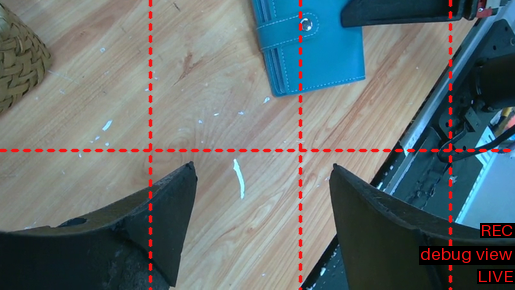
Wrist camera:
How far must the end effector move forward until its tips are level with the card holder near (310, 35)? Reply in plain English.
Moving straight along its axis, the tool tip reaches the level of the card holder near (310, 35) after 12.1 centimeters.

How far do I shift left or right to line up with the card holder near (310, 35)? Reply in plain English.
For the fingers to line up with the card holder near (310, 35), the hand should shift 3.6 centimeters right.

